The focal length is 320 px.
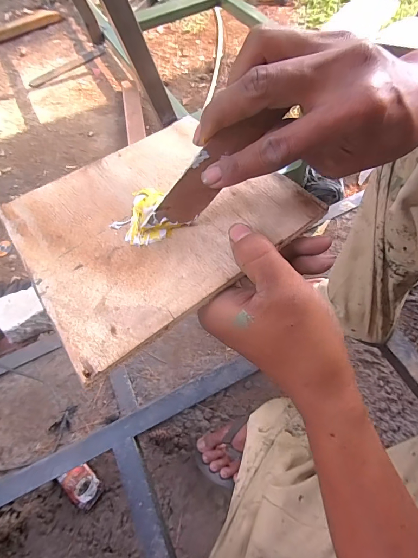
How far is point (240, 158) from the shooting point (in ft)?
0.64

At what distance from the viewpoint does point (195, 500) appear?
68.3 cm

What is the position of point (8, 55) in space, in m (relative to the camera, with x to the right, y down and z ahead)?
(-0.982, -1.096, 1.481)

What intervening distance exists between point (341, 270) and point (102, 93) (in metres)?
1.31

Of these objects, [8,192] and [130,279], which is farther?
[8,192]

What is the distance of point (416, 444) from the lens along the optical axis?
394mm

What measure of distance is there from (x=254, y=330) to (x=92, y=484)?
2.222ft

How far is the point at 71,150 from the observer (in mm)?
1178

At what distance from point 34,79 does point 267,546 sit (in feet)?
5.77

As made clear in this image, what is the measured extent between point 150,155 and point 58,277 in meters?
0.13

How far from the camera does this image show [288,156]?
18.2 cm

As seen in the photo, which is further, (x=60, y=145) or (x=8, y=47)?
(x=8, y=47)

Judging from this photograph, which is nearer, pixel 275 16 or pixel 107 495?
pixel 107 495

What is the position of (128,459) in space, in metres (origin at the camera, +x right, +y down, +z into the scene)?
(-0.145, 0.319, 0.595)

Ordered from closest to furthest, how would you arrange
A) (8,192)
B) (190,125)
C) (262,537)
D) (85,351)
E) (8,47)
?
(85,351) → (190,125) → (262,537) → (8,192) → (8,47)

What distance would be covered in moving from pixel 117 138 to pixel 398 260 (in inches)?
43.70

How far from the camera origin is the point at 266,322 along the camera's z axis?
0.629 ft

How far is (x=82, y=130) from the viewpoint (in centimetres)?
122.1

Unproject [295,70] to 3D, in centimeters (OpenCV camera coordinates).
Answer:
(4.6, -11.2, 16.8)

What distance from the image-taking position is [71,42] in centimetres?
153.4

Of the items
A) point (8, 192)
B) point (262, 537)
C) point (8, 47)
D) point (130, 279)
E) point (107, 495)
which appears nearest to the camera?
point (130, 279)

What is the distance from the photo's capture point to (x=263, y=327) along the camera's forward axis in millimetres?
192

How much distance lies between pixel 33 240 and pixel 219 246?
128 mm
